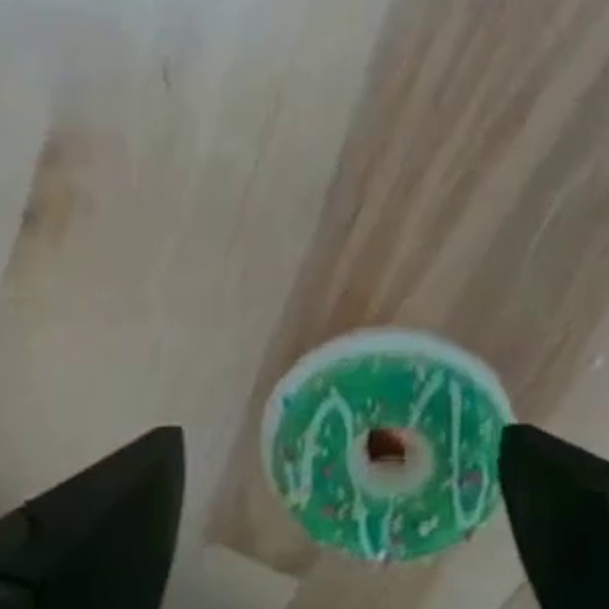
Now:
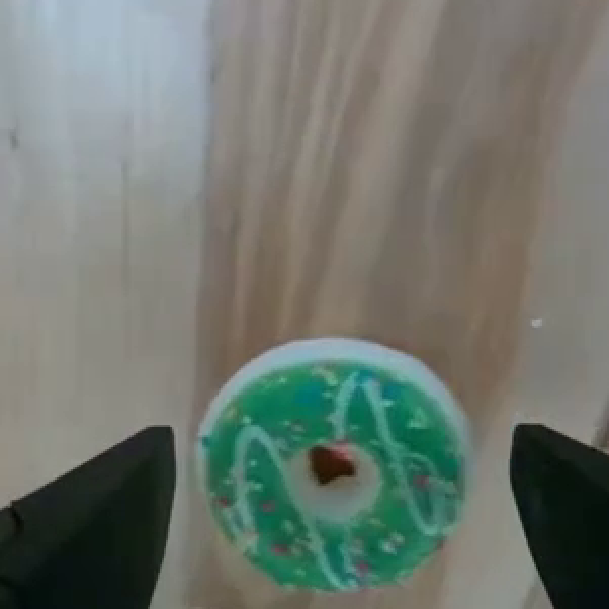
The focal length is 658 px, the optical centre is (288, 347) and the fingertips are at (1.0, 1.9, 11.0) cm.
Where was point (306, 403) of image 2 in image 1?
[393, 389]
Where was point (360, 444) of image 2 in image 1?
[427, 435]
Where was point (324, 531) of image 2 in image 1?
[369, 502]
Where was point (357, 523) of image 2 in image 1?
[400, 502]
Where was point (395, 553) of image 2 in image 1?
[427, 535]
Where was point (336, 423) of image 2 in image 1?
[414, 413]
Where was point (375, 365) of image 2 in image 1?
[460, 368]
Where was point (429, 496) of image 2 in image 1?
[477, 494]
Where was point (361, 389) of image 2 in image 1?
[446, 388]
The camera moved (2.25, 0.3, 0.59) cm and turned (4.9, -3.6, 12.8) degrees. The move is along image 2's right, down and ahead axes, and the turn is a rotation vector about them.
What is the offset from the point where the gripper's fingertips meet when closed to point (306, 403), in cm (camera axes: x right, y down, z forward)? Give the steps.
In image 1: (393, 389)
Lens distortion: small
With the camera's turn undone = (393, 389) rotated by (-4.9, 3.6, -12.8) degrees = (450, 417)
Shift in x = 450 − 306 = 144 px
Pixels from centre = 450 − 288 = 162 px
Depth = (focal length × move right − pixels from centre × move ahead) ÷ shift = (658 × 2.25 − 162 × 0.59) ÷ 144 = (1480.5 − 95.58) ÷ 144 = 1384.92 ÷ 144 = 9.6 cm
Right of the camera = (x − centre x) × depth ÷ focal length = (306 − 288) × 9.6 ÷ 658 = 0.3 cm
Down from the camera = (y − centre y) × depth ÷ focal length = (403 − 347) × 9.6 ÷ 658 = 0.8 cm
From the fingertips = (right, down, depth) − fingertips = (0.3, 0.8, 9.6) − (1.0, 1.9, 11.0) = (-0.7, -1.1, -1.4) cm
Would closing now pinch that exact spot? maybe
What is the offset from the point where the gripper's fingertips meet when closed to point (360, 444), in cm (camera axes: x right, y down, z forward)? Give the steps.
In image 1: (427, 435)
Lens distortion: small
With the camera's turn undone = (427, 435) rotated by (-4.9, 3.6, -12.8) degrees = (496, 456)
Shift in x = 496 − 360 = 136 px
Pixels from centre = 496 − 288 = 208 px
Depth = (focal length × move right − pixels from centre × move ahead) ÷ shift = (658 × 2.25 − 208 × 0.59) ÷ 136 = (1480.5 − 122.72) ÷ 136 = 1357.78 ÷ 136 = 10.0 cm
Right of the camera = (x − centre x) × depth ÷ focal length = (360 − 288) × 10.0 ÷ 658 = 1.1 cm
Down from the camera = (y − centre y) × depth ÷ focal length = (444 − 347) × 10.0 ÷ 658 = 1.5 cm
From the fingertips = (right, down, depth) − fingertips = (1.1, 1.5, 10.0) − (1.0, 1.9, 11.0) = (0.1, -0.4, -1.0) cm
Would closing now pinch that exact spot? yes
